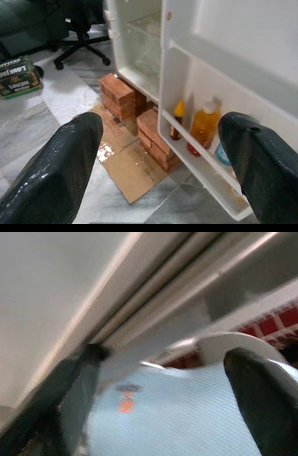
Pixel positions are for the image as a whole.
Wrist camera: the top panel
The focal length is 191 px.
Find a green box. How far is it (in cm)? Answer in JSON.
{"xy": [18, 76], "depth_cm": 115.2}
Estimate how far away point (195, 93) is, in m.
0.52
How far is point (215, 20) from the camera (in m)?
0.37
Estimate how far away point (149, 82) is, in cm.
89.7
